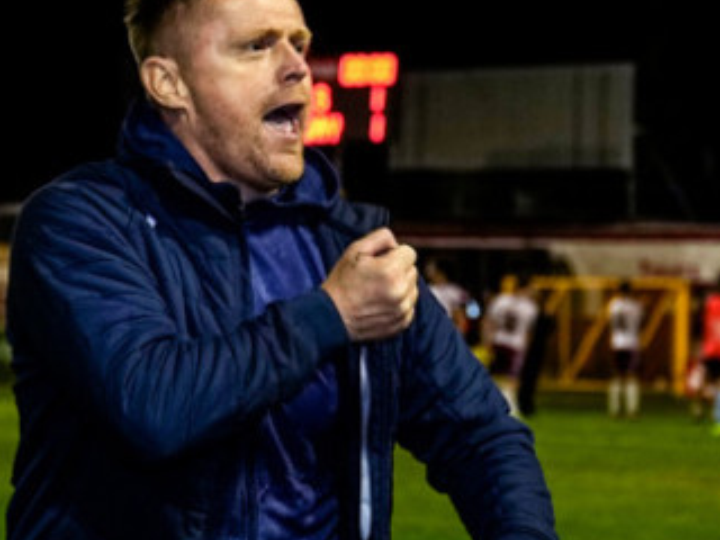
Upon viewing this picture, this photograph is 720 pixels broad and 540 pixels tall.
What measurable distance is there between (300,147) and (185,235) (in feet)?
0.65

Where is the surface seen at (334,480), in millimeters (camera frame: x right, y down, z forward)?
(-35, 288, 3296)

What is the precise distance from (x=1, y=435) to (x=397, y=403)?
68.4 ft

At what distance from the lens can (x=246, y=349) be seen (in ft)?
9.66

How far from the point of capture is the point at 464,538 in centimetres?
1471

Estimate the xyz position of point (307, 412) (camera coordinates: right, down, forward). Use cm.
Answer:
(-7, 19, 323)

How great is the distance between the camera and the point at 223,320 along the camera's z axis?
3166 millimetres

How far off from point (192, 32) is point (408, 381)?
613 mm

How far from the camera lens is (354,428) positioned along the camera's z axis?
10.6 ft

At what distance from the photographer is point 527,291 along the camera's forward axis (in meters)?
30.4

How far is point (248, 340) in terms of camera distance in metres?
2.95

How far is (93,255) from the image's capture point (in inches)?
122

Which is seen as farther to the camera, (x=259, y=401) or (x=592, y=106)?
(x=592, y=106)

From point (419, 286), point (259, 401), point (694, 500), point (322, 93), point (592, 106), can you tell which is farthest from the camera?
point (592, 106)

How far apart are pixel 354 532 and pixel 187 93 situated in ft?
2.08

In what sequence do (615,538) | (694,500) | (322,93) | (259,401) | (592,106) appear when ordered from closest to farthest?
1. (259,401)
2. (615,538)
3. (694,500)
4. (322,93)
5. (592,106)

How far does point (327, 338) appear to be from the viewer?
118 inches

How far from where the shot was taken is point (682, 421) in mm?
30517

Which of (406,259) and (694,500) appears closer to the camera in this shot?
(406,259)

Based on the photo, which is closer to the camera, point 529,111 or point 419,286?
point 419,286

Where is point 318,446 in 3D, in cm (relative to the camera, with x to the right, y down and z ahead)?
(-6, 24, 327)

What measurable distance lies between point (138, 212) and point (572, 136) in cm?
4747

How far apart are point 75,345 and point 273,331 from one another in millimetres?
257
